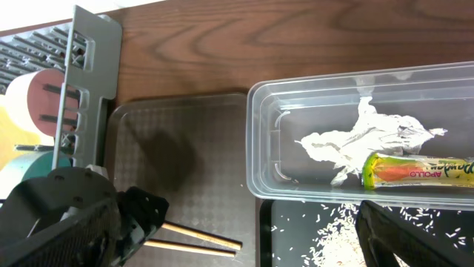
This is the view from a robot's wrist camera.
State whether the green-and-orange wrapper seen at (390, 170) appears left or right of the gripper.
Right.
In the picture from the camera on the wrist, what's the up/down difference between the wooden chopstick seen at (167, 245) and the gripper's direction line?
Down by 26.0 centimeters.
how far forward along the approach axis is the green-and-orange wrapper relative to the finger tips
17.1 centimeters.
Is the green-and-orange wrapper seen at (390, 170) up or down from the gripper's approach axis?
Down.
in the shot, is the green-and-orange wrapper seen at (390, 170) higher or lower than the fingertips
Higher.
